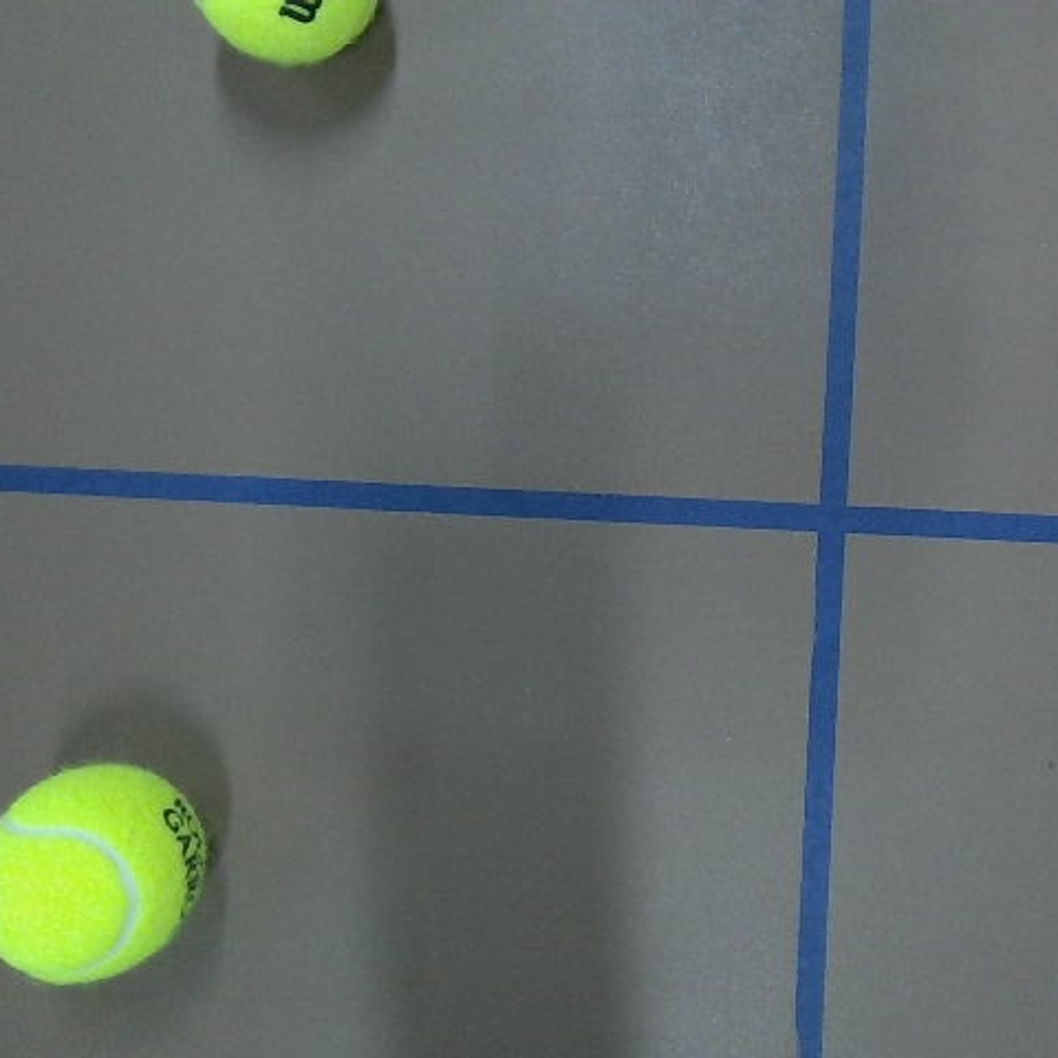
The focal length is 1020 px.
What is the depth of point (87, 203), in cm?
38.9
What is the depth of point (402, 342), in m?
0.383
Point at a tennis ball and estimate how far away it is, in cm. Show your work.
Location: (87, 876)
Edges: (15, 801), (160, 946)
Apparent size = √((160 - 15)² + (946 - 801)²) = 205 px
True size ≈ 6.6 cm
Distance from the camera = focal length × true size / apparent size = 1020 × 6.6 / 205 = 32.8 cm
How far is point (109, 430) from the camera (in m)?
0.384
